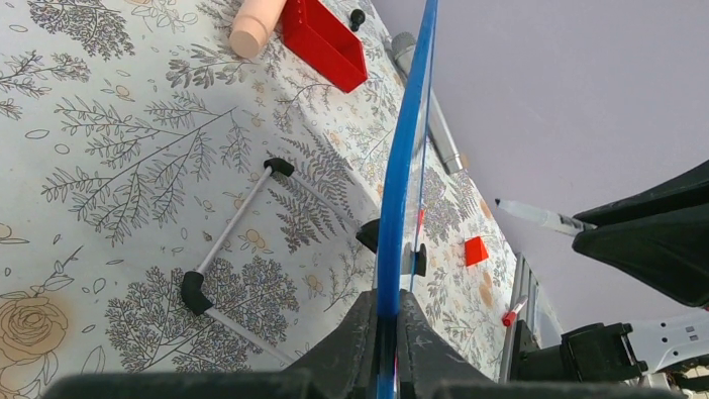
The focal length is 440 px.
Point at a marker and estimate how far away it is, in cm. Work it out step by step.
Position in the image: (542, 217)
Opposite edges: (496, 203), (584, 230)
Apparent size = √((584 − 496)² + (230 − 203)²) = 92 px
Physical size ≈ 5.4 cm
Depth = focal length × physical size / apparent size = 440 × 5.4 / 92 = 25.8 cm
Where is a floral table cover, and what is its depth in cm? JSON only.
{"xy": [126, 125], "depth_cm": 25.6}
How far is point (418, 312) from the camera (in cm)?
12.0
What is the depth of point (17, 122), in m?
0.21
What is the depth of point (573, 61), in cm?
69.9
